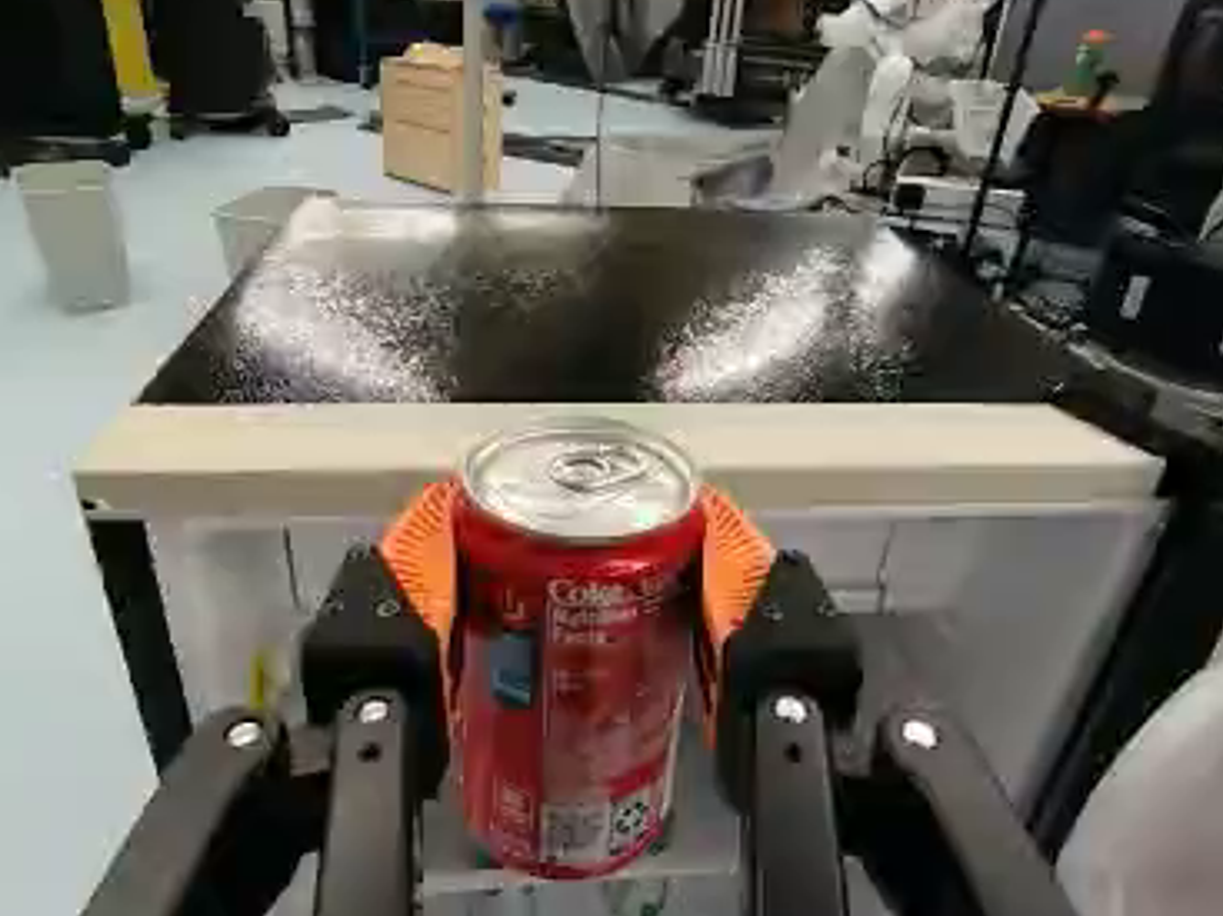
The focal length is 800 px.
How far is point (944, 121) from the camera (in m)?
2.576
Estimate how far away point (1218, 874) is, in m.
0.294
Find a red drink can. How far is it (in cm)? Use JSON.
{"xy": [574, 524], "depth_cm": 17.8}
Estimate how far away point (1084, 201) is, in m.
2.702
